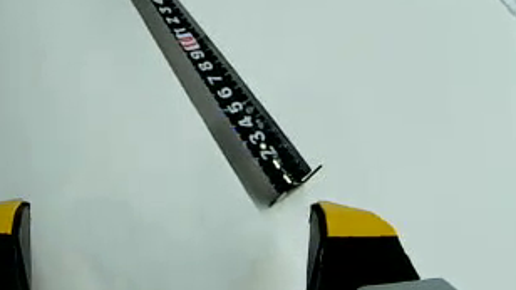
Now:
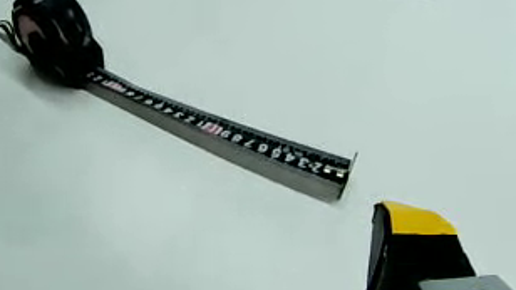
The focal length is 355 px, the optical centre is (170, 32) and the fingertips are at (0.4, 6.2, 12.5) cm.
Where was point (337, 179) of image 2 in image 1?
[280, 184]
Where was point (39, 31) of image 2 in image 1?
out of view
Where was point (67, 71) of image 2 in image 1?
out of view
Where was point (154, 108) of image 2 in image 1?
out of view
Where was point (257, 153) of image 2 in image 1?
[214, 96]
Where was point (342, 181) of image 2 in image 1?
[285, 190]
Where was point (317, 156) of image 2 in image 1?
[277, 140]
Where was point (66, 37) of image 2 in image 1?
out of view
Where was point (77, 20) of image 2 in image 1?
out of view
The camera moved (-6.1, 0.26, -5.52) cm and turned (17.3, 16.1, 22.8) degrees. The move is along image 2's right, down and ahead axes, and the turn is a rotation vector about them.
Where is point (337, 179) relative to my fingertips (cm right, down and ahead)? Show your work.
Match in image 1: (280, 184)
Lens distortion: too large to triangulate
Depth ≈ 18.7 cm
Right of the camera ≈ 10.2 cm
Down from the camera ≈ 9.0 cm
From the fingertips = (right, down, depth) − fingertips = (10.2, 9.0, 18.7) − (0.4, 6.2, 12.5) = (9.8, 2.8, 6.2) cm
Is that point where the fingertips would close? no
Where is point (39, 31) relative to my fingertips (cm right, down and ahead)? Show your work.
Match in image 1: out of view, so can't triangulate
Depth ≈ 29.9 cm
Right of the camera ≈ -11.6 cm
Down from the camera ≈ -0.2 cm
From the fingertips = (right, down, depth) − fingertips = (-11.6, -0.2, 29.9) − (0.4, 6.2, 12.5) = (-12.0, -6.4, 17.4) cm
Is that point where the fingertips would close? no
